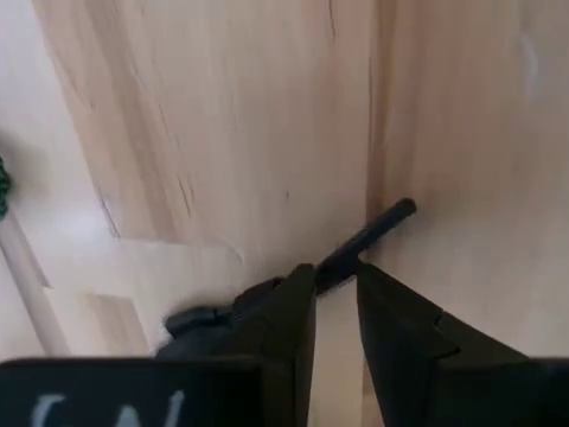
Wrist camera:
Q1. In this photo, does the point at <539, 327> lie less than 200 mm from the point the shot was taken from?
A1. yes

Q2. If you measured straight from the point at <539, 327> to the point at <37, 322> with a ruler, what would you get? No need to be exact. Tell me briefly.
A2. Best guess: 213 mm.

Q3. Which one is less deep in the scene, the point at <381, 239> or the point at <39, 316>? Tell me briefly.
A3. Pretty sure it's the point at <381, 239>.

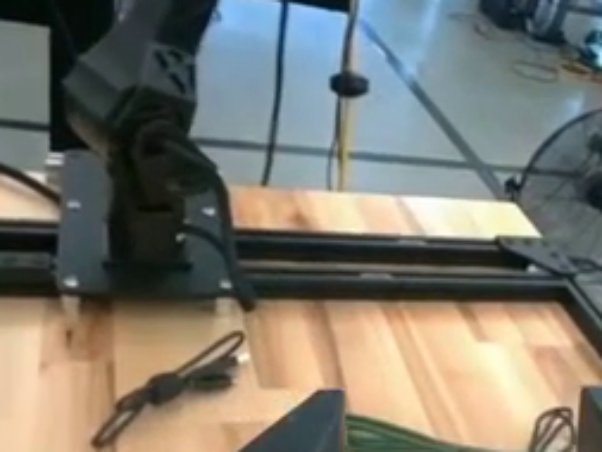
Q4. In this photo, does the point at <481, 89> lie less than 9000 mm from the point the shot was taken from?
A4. yes

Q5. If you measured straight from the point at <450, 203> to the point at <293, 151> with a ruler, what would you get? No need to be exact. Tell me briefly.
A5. Best guess: 2111 mm.

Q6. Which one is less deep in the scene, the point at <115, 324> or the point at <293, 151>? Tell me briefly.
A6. Pretty sure it's the point at <115, 324>.

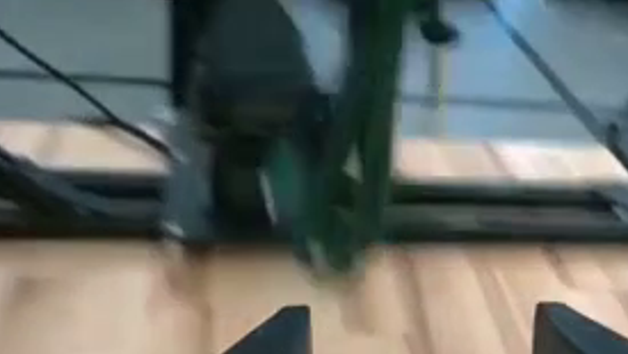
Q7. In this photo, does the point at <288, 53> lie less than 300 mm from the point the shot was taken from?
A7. no

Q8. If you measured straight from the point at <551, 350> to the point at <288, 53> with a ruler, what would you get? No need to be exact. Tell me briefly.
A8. Best guess: 443 mm.

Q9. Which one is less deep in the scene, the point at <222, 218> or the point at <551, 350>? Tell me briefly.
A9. Pretty sure it's the point at <551, 350>.

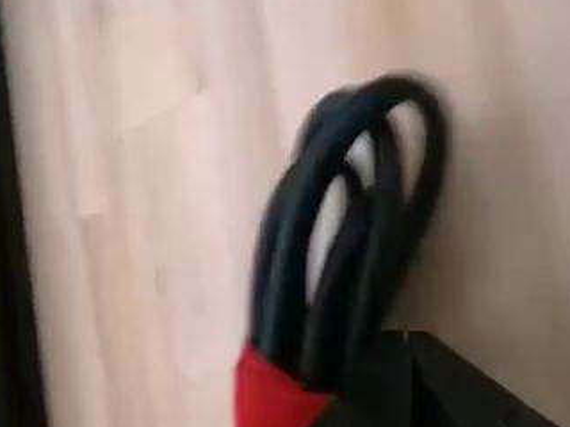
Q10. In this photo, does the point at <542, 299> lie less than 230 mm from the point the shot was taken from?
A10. yes

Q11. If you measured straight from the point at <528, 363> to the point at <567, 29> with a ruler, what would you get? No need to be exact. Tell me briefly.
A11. Best guess: 59 mm.

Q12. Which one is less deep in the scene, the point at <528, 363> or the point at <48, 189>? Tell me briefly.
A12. Pretty sure it's the point at <528, 363>.

